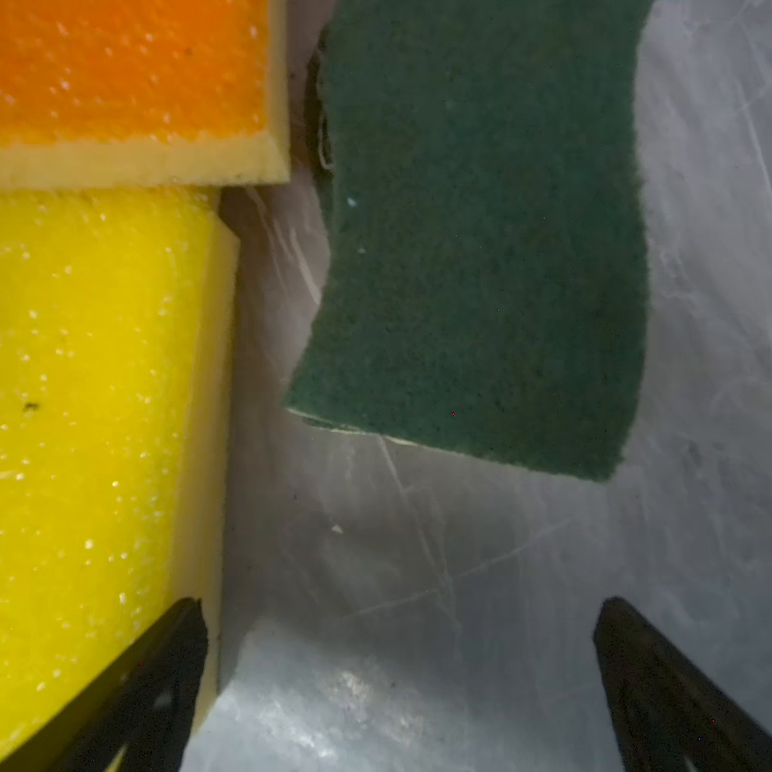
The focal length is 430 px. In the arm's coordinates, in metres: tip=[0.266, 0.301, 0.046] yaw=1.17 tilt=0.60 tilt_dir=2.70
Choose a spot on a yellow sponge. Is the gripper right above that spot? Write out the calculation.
Yellow sponge: pixel (16, 510)
Spot straight below the gripper: (399, 572)
Error right in the image ≈ -0.076 m
Error up in the image ≈ 0.024 m
Image right, in the arm's axes = (cos(yaw), sin(yaw)) = (cos(1.17), sin(1.17)) = (0.390, 0.921)
Image up, in the arm's axes = (-sin(yaw), cos(yaw)) = (-0.921, 0.390)
Move = error right × image right + error up × image up = -0.076 × (0.390, 0.921) + 0.024 × (-0.921, 0.390) = (-0.052, -0.061) m
Target = tip + move = (0.266, 0.301) + (-0.052, -0.061) = (0.214, 0.240) m
Length of the move = √((-0.052)² + (-0.061)²) = 0.080 m
Lined up (within 0.02 m)? 0.080 ≥ 0.02, so no
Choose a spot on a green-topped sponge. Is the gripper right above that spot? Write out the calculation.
Green-topped sponge: pixel (475, 349)
Spot straight below the gripper: (399, 572)
Error right in the image ≈ 0.014 m
Error up in the image ≈ 0.052 m
Image right, in the arm's axes = (cos(yaw), sin(yaw)) = (cos(1.17), sin(1.17)) = (0.390, 0.921)
Image up, in the arm's axes = (-sin(yaw), cos(yaw)) = (-0.921, 0.390)
Move = error right × image right + error up × image up = 0.014 × (0.390, 0.921) + 0.052 × (-0.921, 0.390) = (-0.042, 0.033) m
Target = tip + move = (0.266, 0.301) + (-0.042, 0.033) = (0.224, 0.334) m
Length of the move = √((-0.042)² + 0.033²) = 0.053 m
Lined up (within 0.02 m)? 0.053 ≥ 0.02, so no
